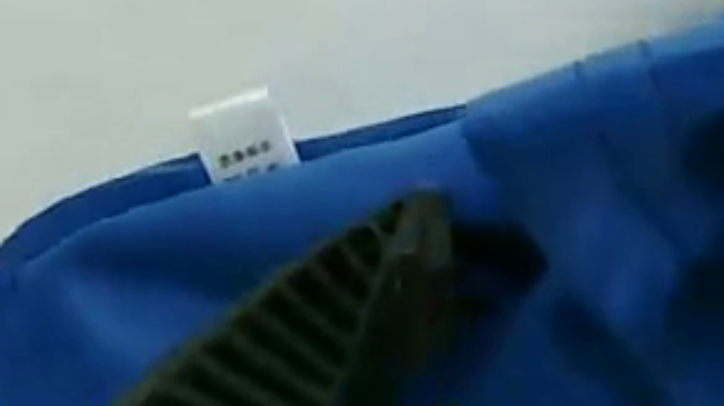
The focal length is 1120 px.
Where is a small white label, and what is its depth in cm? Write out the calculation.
Location: (244, 132)
Edge pixels: (198, 152), (283, 123)
Size in pixels = sqrt((283 - 198)**2 + (152 - 123)**2) = 90 px
Real size ~ 1.6 cm
Depth = focal length * real size / size in pixels = 1120 * 1.6 / 90 = 19.9 cm
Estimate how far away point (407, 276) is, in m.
0.122
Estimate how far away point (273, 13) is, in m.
0.208
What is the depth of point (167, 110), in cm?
20.7
